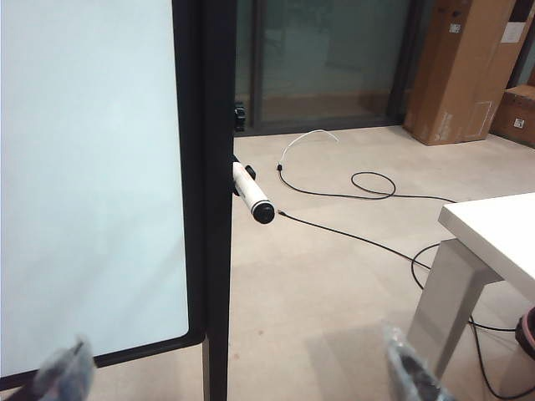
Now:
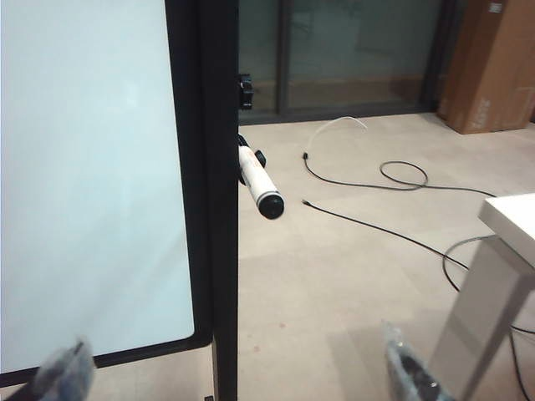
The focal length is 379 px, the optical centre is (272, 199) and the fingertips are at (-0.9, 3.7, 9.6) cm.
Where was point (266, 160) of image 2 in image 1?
[255, 174]
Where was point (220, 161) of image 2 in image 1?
[217, 175]
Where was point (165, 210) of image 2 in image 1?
[166, 220]
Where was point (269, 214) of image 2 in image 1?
[263, 219]
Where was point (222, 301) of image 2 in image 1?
[215, 301]
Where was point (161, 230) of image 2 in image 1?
[160, 238]
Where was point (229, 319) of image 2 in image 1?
[221, 318]
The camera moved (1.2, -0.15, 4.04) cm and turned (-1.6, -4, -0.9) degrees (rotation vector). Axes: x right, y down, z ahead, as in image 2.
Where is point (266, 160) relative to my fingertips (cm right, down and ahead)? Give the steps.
Same point in image 1: (255, 174)
Lens distortion: small
Corrected for the turn = (255, 174) rotated by (1.6, 4, 0.9) degrees = (282, 163)
Disparity in x = 282 - 266 = 16 px
Pixels from centre = 282 - 272 = 10 px
Depth = (focal length * move right - pixels from centre * move ahead) / disparity = (379 * 1.2 - 10 * 4.04) / 16 = (454.8 - 40.4) / 16 = 414.4 / 16 = 25.9 cm
Right of the camera = (x - centre x) * depth / focal length = (266 - 272) * 25.9 / 379 = -0.4 cm
Down from the camera = (y - centre y) * depth / focal length = (160 - 199) * 25.9 / 379 = -2.7 cm
Offset = (right, down, depth) - fingertips = (-0.4, -2.7, 25.9) - (-0.9, 3.7, 9.6) = (0.5, -6.4, 16.3) cm
Between the fingers? no
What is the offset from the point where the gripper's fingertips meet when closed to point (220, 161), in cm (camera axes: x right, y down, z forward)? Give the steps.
Same point in image 1: (217, 175)
Lens distortion: small
Corrected for the turn = (217, 175) rotated by (1.6, 4, 0.9) degrees = (244, 164)
Disparity in x = 244 - 220 = 24 px
Pixels from centre = 244 - 272 = -28 px
Depth = (focal length * move right - pixels from centre * move ahead) / disparity = (379 * 1.2 - (-28) * 4.04) / 24 = (454.8 - (-113.12)) / 24 = 567.92 / 24 = 23.7 cm
Right of the camera = (x - centre x) * depth / focal length = (220 - 272) * 23.7 / 379 = -3.3 cm
Down from the camera = (y - centre y) * depth / focal length = (161 - 199) * 23.7 / 379 = -2.4 cm
Offset = (right, down, depth) - fingertips = (-3.3, -2.4, 23.7) - (-0.9, 3.7, 9.6) = (-2.4, -6.1, 14.1) cm
Between the fingers? no
